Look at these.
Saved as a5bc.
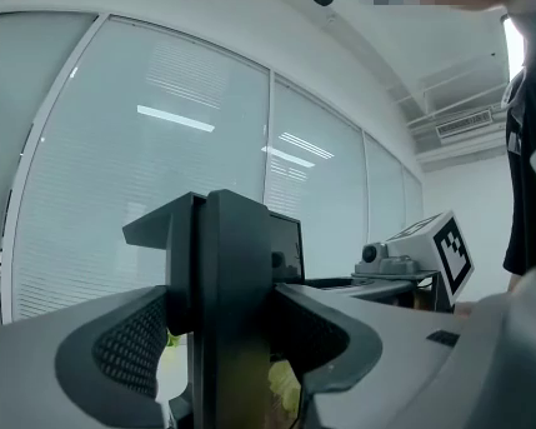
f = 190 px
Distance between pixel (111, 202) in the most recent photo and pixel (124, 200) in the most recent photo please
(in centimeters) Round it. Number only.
5
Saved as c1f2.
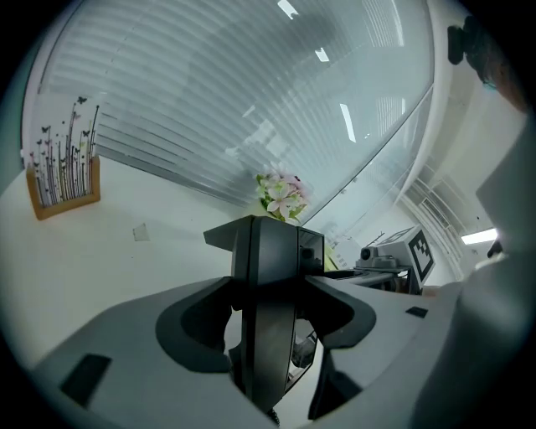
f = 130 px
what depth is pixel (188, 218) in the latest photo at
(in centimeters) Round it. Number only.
22
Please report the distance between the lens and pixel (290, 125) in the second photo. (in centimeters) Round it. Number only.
31
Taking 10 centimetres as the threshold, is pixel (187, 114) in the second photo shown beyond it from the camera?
yes
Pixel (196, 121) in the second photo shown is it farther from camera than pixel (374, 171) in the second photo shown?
no
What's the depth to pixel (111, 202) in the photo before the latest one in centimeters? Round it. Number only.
57
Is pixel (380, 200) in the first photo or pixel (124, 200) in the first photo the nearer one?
pixel (124, 200) in the first photo
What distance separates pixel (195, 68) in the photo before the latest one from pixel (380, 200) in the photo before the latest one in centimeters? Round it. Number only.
186
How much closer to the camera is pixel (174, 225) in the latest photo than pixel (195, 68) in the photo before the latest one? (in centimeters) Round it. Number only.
59
